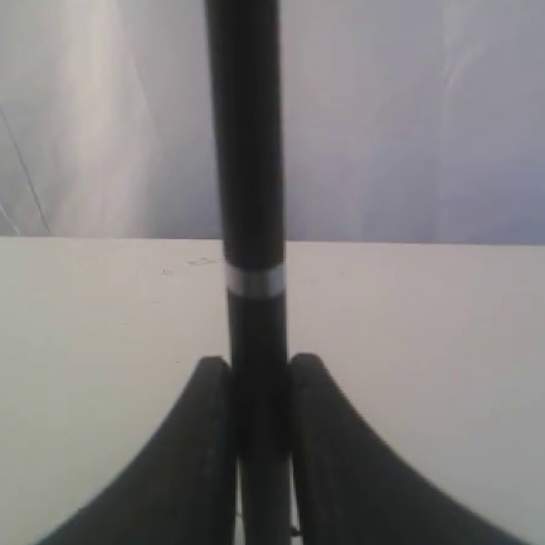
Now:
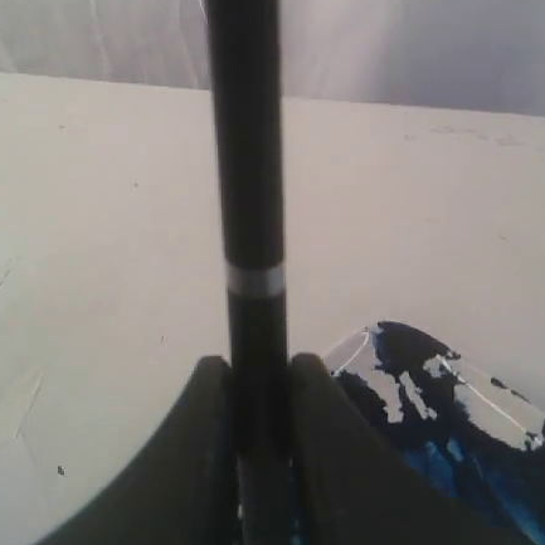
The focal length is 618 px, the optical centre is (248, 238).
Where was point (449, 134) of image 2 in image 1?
[209, 264]
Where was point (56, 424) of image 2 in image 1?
out of view
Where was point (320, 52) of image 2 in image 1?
[91, 187]
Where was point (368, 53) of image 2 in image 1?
[136, 187]
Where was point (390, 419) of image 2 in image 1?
out of view
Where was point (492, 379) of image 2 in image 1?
hidden
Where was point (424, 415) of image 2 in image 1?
out of view
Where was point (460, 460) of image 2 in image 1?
out of view
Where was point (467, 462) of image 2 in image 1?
out of view
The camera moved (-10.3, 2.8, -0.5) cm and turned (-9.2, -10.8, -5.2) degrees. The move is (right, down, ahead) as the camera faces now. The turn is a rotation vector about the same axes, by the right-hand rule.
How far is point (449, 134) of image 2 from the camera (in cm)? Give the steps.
In image 1: (209, 264)
Lens distortion: small
Corrected for the turn = (209, 264) rotated by (9.2, 10.8, 5.2) degrees = (329, 166)
Disparity in x = 329 − 449 = -120 px
Pixels from centre = 329 − 248 = 81 px
Depth = (focal length × move right − pixels from centre × move ahead) / disparity = (618 × (-10.3) − 81 × (-0.5)) / (-120) = (-6365.4 − (-40.5)) / (-120) = -6324.9 / (-120) = 52.7 cm
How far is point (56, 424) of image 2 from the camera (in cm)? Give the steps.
In image 1: out of view, so can't triangulate
Estimated depth ≈ 39.1 cm
